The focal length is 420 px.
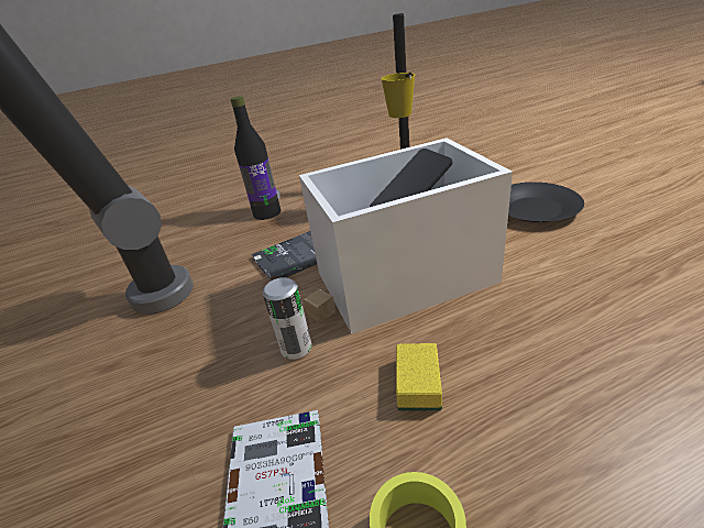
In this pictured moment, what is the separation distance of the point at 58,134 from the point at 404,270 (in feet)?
1.877

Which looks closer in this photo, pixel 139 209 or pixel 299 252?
pixel 139 209

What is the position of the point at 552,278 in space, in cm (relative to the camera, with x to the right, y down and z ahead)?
(37.0, 2.7, 77.6)

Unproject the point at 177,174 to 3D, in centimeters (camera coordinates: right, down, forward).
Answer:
(-61.3, -31.5, 147.9)

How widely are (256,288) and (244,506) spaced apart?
1.452 ft

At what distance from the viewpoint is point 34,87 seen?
605 millimetres

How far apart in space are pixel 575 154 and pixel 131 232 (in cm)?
116.4

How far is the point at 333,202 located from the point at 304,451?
1.435 ft

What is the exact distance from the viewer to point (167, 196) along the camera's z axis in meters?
1.325

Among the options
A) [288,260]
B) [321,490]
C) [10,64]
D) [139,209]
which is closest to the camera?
[321,490]

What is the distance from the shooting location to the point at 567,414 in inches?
21.69

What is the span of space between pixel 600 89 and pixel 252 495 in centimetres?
190.1

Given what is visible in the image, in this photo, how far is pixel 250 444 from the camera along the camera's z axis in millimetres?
558

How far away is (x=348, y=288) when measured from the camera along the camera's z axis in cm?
66.8

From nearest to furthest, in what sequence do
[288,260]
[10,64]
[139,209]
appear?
[10,64] → [139,209] → [288,260]

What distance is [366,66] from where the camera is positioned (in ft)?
8.849

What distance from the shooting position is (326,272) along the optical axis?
0.787m

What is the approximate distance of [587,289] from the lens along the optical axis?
74.0 centimetres

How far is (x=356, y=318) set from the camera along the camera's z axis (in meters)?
0.707

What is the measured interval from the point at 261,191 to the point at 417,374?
2.196ft

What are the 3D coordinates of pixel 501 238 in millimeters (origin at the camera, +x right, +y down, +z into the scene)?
(258, -45, 727)

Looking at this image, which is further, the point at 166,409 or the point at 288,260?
the point at 288,260
